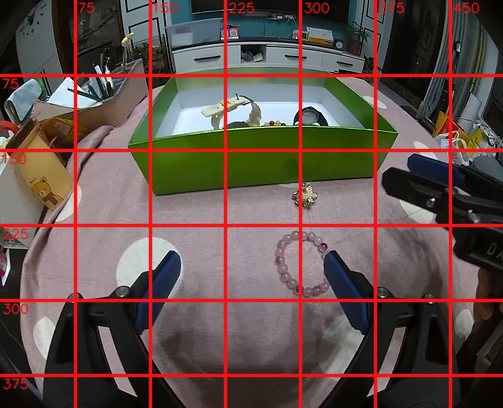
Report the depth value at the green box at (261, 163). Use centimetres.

17.8 cm

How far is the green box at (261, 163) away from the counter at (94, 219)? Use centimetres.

20.8 cm

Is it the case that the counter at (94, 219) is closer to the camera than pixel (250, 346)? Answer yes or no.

no

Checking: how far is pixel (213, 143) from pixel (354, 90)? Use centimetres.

49.4 cm

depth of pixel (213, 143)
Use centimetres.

15.2 cm

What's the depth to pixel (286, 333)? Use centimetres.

12.0 cm

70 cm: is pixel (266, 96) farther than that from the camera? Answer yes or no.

no

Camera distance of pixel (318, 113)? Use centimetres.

25.9 cm

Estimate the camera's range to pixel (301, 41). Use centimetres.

139.2 cm

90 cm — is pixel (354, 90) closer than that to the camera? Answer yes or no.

yes

